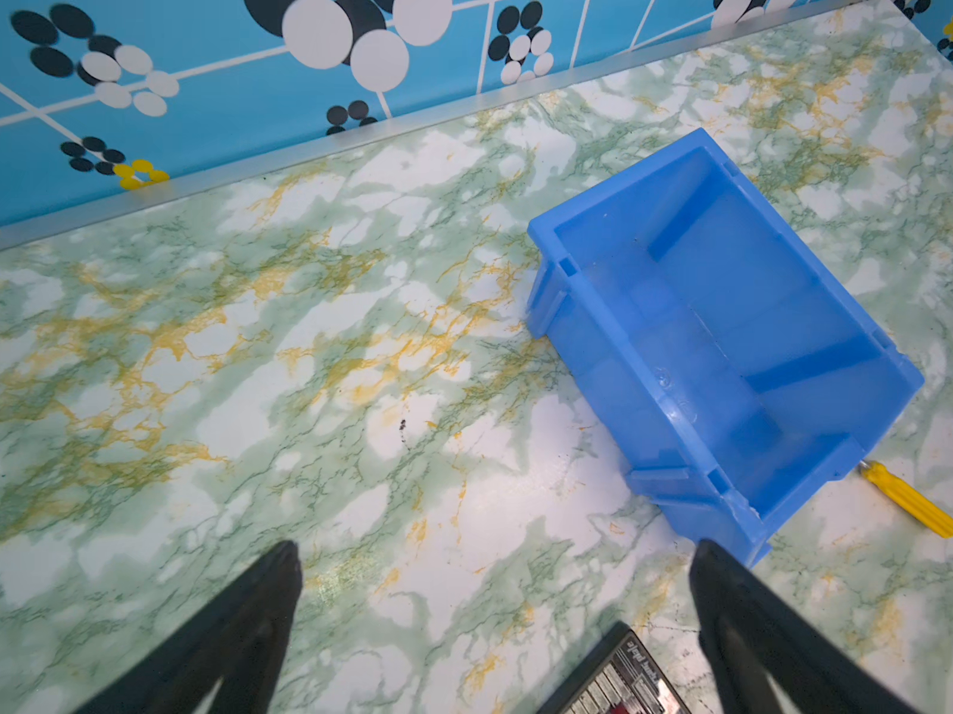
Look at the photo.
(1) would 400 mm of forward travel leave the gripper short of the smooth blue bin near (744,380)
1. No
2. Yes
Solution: 1.
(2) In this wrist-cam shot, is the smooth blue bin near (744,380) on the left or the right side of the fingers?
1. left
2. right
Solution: 2.
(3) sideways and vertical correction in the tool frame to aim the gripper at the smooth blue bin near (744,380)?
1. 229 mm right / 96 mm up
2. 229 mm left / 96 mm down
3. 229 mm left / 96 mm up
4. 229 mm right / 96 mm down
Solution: 4.
